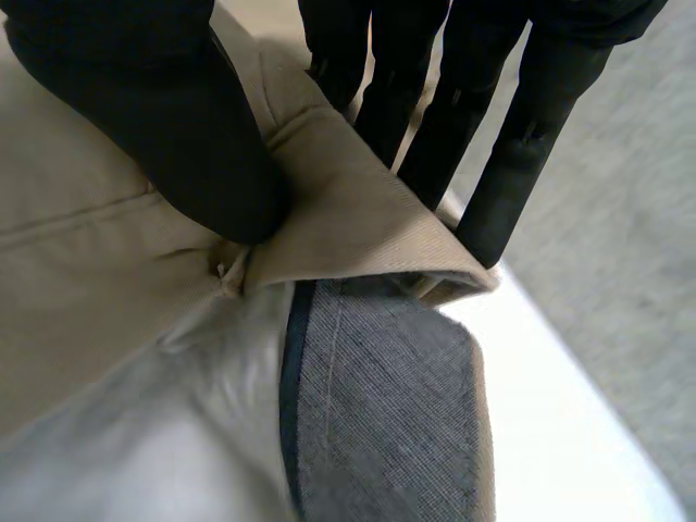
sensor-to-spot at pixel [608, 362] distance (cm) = 53.8
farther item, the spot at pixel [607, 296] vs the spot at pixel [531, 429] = spot at pixel [607, 296]
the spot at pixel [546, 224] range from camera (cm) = 53.9
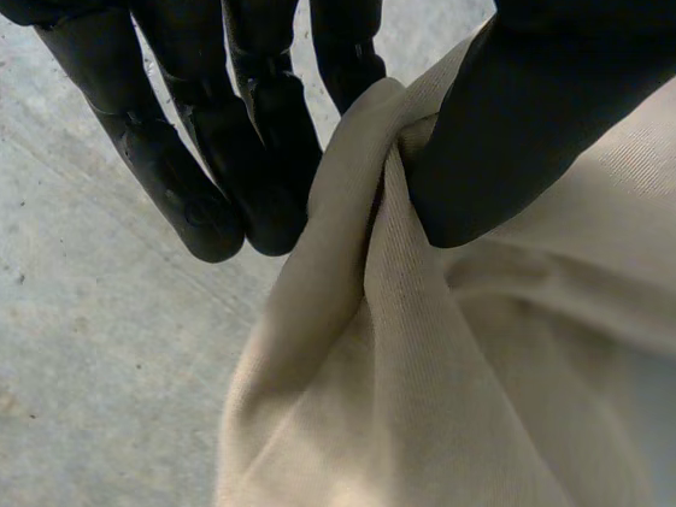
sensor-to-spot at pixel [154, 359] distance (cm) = 58.3
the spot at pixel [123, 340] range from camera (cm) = 57.3
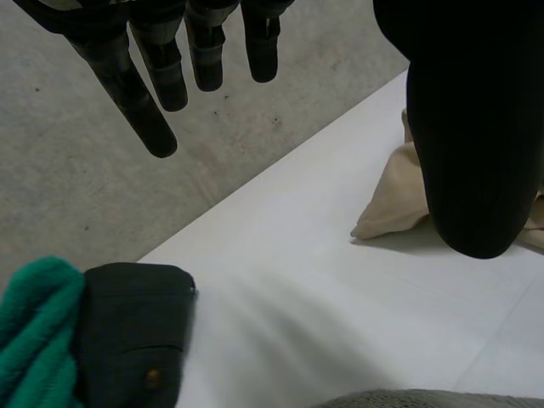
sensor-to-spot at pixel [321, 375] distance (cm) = 22.2
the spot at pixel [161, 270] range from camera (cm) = 34.9
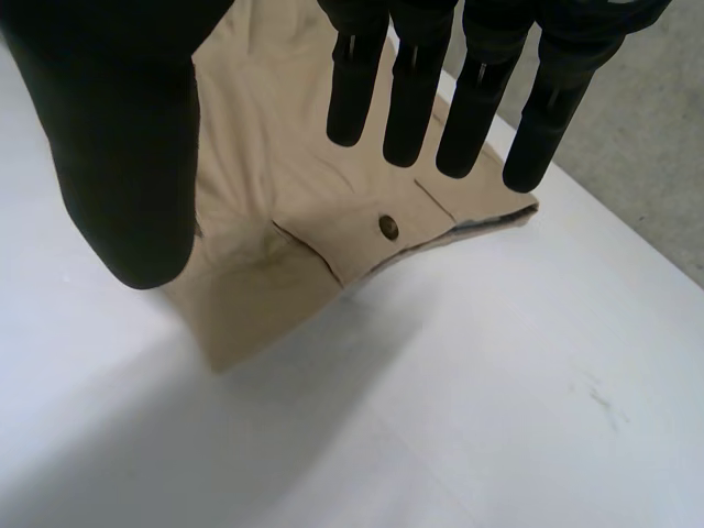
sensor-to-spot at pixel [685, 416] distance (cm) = 36.2
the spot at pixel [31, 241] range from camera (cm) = 19.3
